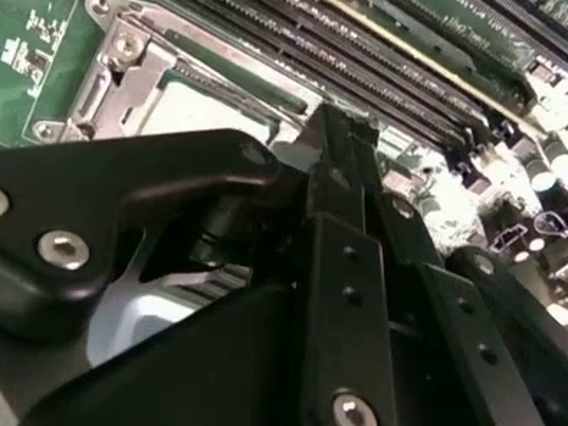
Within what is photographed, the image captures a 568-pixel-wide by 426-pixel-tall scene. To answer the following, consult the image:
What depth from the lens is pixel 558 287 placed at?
22.5 cm

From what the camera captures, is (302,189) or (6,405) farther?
(302,189)

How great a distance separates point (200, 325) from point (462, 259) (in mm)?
66

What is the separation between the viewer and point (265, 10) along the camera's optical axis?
0.166 metres

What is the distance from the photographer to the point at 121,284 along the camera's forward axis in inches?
3.78

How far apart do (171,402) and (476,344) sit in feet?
0.149

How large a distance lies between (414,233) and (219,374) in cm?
6.2

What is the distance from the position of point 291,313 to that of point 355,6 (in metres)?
0.086

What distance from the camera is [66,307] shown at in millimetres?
69

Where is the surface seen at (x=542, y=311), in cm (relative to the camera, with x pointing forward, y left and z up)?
(11.2, -5.1, -1.9)

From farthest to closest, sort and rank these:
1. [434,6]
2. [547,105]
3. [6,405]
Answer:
1. [547,105]
2. [434,6]
3. [6,405]

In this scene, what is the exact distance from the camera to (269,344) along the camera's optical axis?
0.079m

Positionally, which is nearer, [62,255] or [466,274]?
[62,255]

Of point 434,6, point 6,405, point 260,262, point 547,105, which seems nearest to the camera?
point 6,405

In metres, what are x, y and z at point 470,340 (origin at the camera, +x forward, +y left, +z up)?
(0.085, -0.028, -0.019)

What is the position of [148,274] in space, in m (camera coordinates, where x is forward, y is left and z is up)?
(0.103, 0.024, -0.011)

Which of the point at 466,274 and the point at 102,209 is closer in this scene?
the point at 102,209

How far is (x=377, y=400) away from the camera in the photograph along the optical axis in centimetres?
6.9

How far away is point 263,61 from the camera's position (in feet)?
0.598

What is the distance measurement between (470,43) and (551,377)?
4.42 inches

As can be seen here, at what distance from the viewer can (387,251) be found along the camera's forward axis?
0.365 ft

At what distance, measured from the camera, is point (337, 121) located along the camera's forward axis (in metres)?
0.146
